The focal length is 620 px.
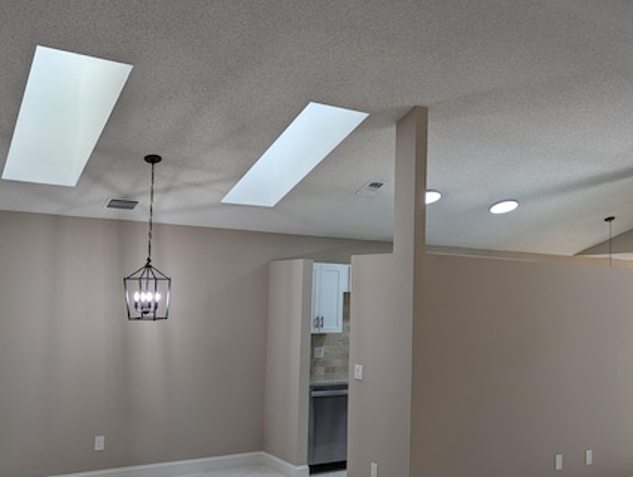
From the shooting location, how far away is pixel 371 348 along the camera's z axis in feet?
15.9

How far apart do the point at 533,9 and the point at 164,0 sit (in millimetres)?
1993

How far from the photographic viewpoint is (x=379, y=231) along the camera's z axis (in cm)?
699

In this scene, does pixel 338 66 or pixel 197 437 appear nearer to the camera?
pixel 338 66

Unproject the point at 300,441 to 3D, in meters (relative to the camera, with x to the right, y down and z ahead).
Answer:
(-0.15, 1.90, 5.79)

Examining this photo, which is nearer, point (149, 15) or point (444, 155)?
point (149, 15)

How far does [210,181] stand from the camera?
17.3ft

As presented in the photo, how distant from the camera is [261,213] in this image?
612 centimetres

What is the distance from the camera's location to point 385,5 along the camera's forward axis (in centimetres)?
333

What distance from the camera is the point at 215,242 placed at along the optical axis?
20.8ft

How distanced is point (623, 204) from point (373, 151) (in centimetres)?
373

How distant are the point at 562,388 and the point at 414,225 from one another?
201 cm

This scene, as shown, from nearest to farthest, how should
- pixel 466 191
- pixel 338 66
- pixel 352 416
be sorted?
pixel 338 66 < pixel 352 416 < pixel 466 191

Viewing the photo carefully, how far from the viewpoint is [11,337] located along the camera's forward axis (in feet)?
17.7

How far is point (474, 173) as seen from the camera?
5653mm

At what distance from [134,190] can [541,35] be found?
342cm

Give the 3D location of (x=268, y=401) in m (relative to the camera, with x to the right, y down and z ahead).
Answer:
(-0.48, 1.66, 6.33)

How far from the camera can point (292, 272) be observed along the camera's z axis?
6.09 m

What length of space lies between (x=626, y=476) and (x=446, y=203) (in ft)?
10.0

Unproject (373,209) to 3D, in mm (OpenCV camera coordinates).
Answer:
(577, -291, 6245)

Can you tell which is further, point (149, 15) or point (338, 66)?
point (338, 66)

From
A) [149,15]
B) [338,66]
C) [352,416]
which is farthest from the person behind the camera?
[352,416]

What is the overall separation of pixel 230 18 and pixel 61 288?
3307 mm
